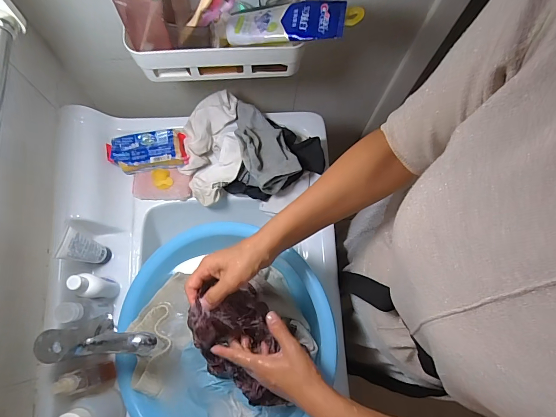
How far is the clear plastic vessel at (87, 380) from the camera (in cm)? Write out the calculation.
Edges: (52, 386), (116, 373)
True size ≈ 9.7 cm
Size in pixels = √((116 − 52)² + (386 − 373)²) = 65 px
Focal length ≈ 330 px
Distance from the camera = focal length × true size ÷ size in pixels = 330 × 9.7 ÷ 65 = 49.2 cm
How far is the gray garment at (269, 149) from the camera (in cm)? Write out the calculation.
Edges: (237, 100), (275, 194)
True size ≈ 18.3 cm
Size in pixels = √((275 − 237)² + (194 − 100)²) = 101 px
Distance from the camera = focal length × true size ÷ size in pixels = 330 × 18.3 ÷ 101 = 59.8 cm
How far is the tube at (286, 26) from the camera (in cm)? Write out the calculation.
Edges: (224, 27), (345, 18)
True size ≈ 16.2 cm
Size in pixels = √((345 − 224)² + (27 − 18)²) = 121 px
Distance from the camera = focal length × true size ÷ size in pixels = 330 × 16.2 ÷ 121 = 44.2 cm
